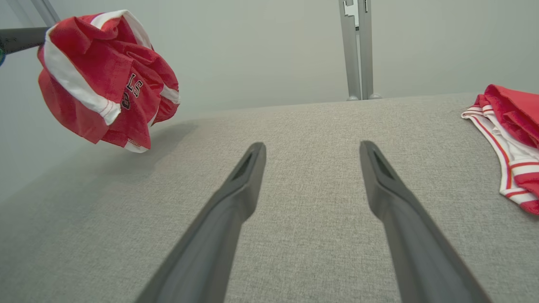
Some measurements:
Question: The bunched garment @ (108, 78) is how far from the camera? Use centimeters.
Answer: roughly 28.7 cm

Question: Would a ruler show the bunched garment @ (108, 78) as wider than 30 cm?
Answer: no

